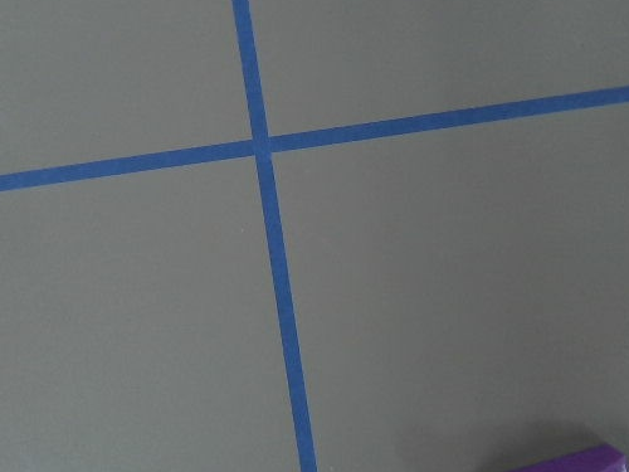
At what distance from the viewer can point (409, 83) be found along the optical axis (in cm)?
35.8

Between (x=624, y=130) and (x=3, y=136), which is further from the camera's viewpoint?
(x=624, y=130)

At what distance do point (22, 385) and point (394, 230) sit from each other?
24.5cm

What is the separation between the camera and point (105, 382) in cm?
35.3

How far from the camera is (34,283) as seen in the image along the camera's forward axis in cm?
34.8

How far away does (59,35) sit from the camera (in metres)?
0.34

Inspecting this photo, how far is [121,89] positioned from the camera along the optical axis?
0.35 meters

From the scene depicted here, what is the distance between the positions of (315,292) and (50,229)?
6.50 inches

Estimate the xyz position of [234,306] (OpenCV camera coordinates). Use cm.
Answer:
(-4.9, 4.3, 35.6)

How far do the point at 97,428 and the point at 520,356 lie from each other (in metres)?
0.26

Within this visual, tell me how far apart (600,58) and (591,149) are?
0.183 ft

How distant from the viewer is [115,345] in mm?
352

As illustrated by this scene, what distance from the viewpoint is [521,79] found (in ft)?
1.19

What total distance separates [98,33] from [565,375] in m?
0.35

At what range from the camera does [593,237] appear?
368 millimetres

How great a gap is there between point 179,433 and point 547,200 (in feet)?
0.87

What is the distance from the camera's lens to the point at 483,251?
0.36m

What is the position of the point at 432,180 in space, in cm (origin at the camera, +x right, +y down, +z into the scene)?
(7.2, -3.4, 36.1)

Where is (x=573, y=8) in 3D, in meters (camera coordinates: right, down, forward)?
(0.158, -0.140, 0.363)
